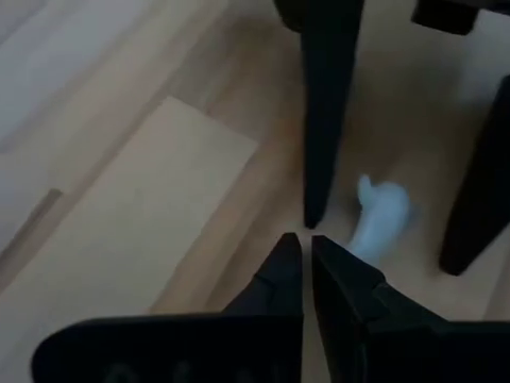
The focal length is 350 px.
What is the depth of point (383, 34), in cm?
14.0
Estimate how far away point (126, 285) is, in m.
0.108
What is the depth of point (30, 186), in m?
0.116
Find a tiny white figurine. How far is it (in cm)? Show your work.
Position in the image: (384, 198)
Opposite edges: (361, 219), (404, 226)
Size in pixels = √((404 − 361)² + (226 − 219)²) = 44 px
Physical size ≈ 1.5 cm
Depth = focal length × physical size / size in pixels = 350 × 1.5 / 44 = 11.9 cm
